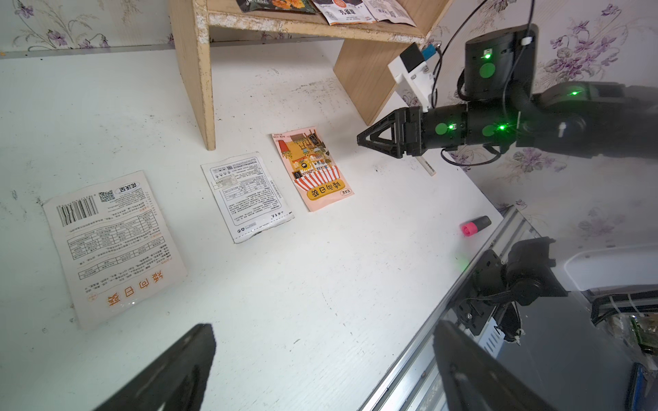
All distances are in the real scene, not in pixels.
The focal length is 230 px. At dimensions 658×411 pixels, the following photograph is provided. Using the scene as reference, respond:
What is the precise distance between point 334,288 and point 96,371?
0.296 m

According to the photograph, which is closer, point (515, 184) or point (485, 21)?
point (485, 21)

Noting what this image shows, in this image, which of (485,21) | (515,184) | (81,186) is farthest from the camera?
(515,184)

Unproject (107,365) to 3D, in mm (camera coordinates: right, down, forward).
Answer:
(-239, 168, 253)

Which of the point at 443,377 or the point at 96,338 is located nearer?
the point at 443,377

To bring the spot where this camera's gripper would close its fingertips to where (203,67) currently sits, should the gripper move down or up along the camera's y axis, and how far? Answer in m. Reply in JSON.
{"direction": "up", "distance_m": 0.202}

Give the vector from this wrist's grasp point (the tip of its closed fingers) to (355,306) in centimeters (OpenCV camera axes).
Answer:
(5.0, 10.9, 28.4)

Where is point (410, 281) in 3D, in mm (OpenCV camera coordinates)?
(161, 139, 437)

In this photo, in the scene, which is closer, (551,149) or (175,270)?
(551,149)

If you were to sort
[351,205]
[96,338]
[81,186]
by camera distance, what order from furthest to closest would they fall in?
[351,205] > [81,186] > [96,338]

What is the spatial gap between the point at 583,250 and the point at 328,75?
24.39 inches

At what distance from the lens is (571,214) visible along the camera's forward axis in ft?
1.954

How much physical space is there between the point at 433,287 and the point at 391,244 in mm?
112

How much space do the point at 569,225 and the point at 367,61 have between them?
66.2 centimetres

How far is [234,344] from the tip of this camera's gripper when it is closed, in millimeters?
267

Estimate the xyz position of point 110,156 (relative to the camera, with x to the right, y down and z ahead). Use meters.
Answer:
(-0.325, -0.066, 0.350)

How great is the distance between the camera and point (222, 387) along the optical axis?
0.915 feet

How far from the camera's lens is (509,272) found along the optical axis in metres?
0.405

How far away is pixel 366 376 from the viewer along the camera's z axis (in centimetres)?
33.9

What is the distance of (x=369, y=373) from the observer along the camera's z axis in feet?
1.124

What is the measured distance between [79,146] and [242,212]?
0.819 ft

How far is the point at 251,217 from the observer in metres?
0.383

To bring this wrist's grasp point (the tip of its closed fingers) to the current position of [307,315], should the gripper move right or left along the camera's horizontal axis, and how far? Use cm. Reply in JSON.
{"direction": "left", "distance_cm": 2.6}

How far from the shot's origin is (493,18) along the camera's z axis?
0.574 metres

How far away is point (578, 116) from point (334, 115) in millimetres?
427

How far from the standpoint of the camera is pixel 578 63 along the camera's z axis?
1.654 ft

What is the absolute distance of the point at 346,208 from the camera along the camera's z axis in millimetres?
461
